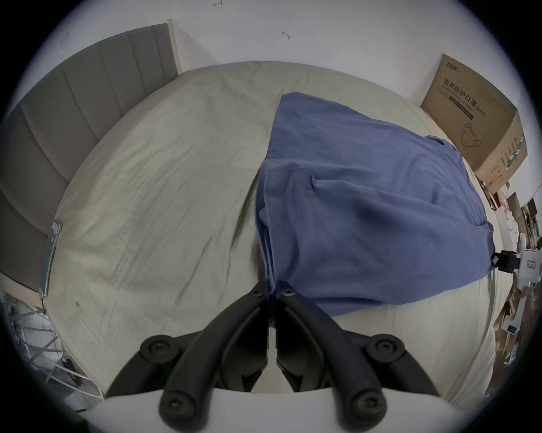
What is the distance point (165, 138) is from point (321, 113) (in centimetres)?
28.6

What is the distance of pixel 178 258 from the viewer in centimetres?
12.9

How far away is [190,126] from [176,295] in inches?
10.15

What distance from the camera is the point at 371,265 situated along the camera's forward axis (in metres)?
0.131

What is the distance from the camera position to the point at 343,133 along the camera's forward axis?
22.7cm

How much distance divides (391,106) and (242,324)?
0.689 meters

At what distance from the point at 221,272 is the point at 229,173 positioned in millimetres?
109

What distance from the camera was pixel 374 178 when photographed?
0.594 ft

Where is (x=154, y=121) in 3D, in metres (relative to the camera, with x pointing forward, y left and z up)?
(0.252, 0.257, 0.211)

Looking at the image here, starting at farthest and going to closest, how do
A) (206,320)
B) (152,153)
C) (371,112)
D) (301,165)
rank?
(371,112), (152,153), (301,165), (206,320)

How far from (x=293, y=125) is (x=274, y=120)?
32 mm

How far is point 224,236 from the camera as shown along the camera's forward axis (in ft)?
0.461

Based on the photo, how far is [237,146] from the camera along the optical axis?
198 mm

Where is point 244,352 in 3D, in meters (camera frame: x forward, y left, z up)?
(0.058, 0.013, -0.065)

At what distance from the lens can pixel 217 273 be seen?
0.410 feet

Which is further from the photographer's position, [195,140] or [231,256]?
[195,140]

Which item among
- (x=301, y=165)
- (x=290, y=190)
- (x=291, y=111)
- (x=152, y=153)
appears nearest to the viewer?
(x=290, y=190)

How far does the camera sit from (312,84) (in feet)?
1.156

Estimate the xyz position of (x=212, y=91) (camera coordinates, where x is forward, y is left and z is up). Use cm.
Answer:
(31.2, 15.1, 32.2)

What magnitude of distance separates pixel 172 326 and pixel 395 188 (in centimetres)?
29.8

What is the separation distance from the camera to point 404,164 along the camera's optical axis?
0.202 meters

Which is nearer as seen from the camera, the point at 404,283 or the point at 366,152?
the point at 404,283

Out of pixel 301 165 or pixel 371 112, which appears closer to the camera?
pixel 301 165
